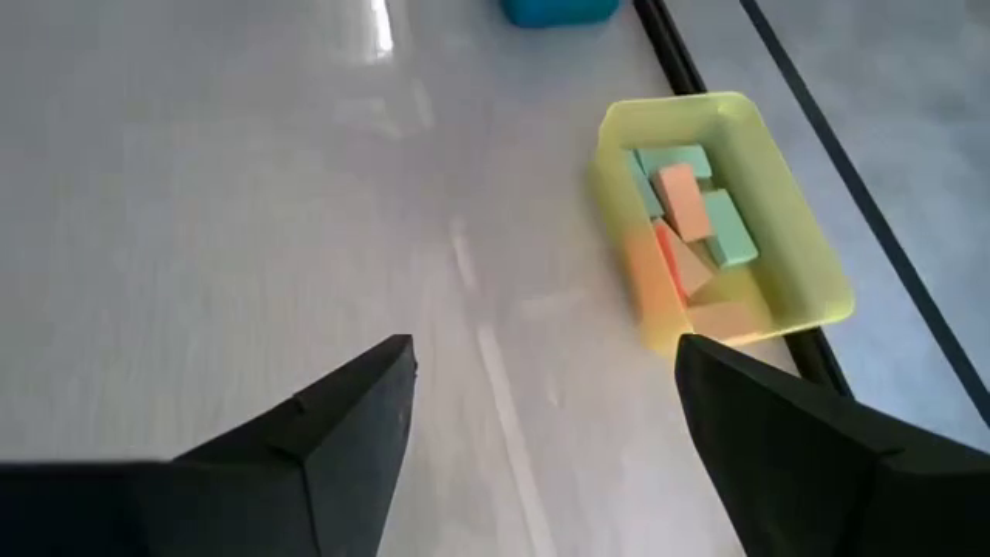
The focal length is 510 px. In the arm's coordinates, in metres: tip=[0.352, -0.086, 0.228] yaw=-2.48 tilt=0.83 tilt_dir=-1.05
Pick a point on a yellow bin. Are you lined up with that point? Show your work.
Yellow bin: pixel (792, 285)
Going straight down, the gripper lands at: (452, 468)
Gap right in the image ≈ 0.244 m
Gap up in the image ≈ 0.127 m
Image right, in the arm's axes = (cos(yaw), sin(yaw)) = (cos(-2.48), sin(-2.48)) = (-0.789, -0.614)
Image up, in the arm's axes = (-sin(yaw), cos(yaw)) = (0.614, -0.789)
Move = gap right · image right + gap up · image up = 0.244 · (-0.789, -0.614) + 0.127 · (0.614, -0.789) = (-0.115, -0.250) m
New position = tip + move = (0.352, -0.086) + (-0.115, -0.250) = (0.237, -0.336) m
Length of the move = √((-0.115)² + (-0.250)²) = 0.275 m
Lined up (within 0.02 m)? 0.275 ≥ 0.02, so no
